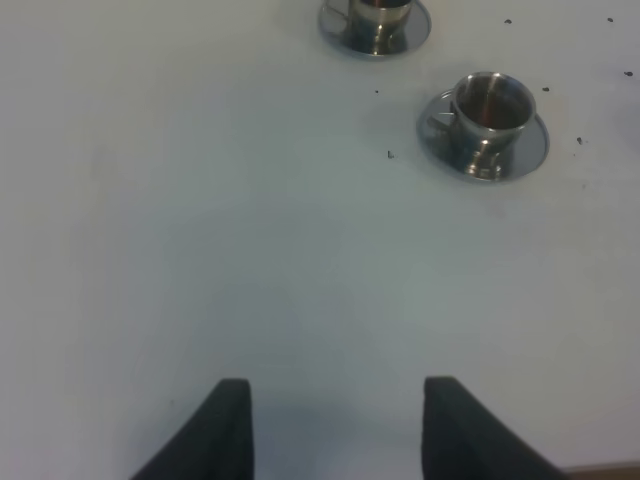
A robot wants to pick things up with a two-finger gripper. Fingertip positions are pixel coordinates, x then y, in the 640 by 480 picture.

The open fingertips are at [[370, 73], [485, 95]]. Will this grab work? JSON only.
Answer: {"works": false, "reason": "finger_hits_object"}

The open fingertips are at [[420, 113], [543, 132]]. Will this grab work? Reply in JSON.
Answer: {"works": true}

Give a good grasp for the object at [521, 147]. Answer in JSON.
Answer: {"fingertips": [[441, 161], [455, 80]]}

